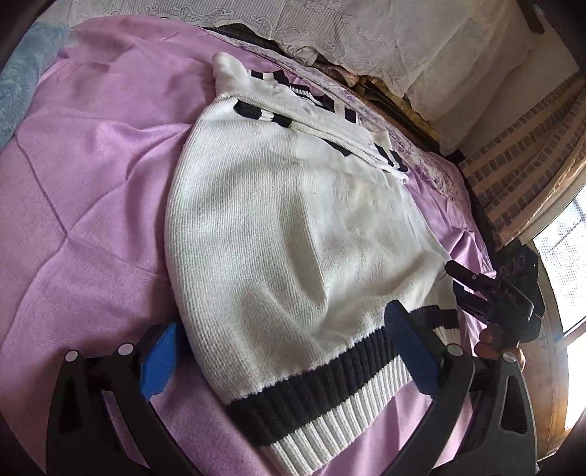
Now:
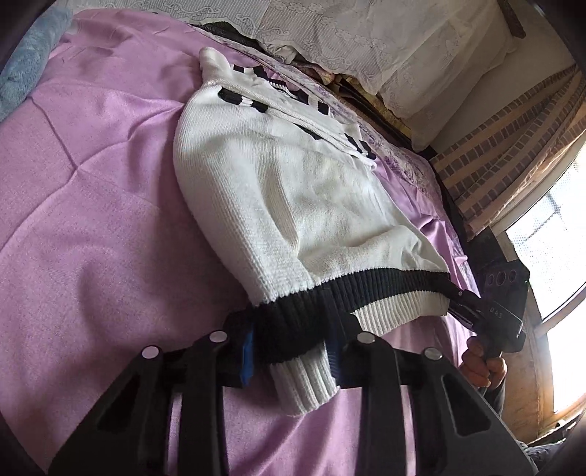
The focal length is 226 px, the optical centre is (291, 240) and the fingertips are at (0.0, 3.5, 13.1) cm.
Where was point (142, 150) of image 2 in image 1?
[142, 194]
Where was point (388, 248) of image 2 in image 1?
[423, 287]
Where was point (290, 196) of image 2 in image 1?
[318, 240]
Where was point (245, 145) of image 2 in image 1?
[265, 175]
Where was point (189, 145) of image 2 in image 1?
[198, 181]
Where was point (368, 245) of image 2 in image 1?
[403, 288]
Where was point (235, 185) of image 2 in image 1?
[251, 231]
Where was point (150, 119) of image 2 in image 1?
[151, 151]
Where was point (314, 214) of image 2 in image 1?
[346, 262]
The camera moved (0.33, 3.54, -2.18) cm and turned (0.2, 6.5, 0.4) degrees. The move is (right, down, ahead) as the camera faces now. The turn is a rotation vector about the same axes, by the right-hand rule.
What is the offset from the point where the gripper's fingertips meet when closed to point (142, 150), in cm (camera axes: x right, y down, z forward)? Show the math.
Same point in image 1: (142, 194)
Lens distortion: too large to triangulate
Depth by eye: about 11.5 cm
Right of the camera: about -9.7 cm
Down from the camera: about -5.9 cm
Offset = (right, down, depth) - fingertips = (-9.7, -5.9, 11.5) - (0.0, 3.5, 13.1) = (-9.7, -9.4, -1.6) cm
Between the fingers? no
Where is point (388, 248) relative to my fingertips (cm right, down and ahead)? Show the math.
Same point in image 1: (423, 287)
Lens distortion: too large to triangulate
Depth by eye: about 20.8 cm
Right of the camera: about 9.5 cm
Down from the camera: about 0.7 cm
Offset = (right, down, depth) - fingertips = (9.5, 0.7, 20.8) - (0.0, 3.5, 13.1) = (9.5, -2.8, 7.7) cm
Between the fingers? no
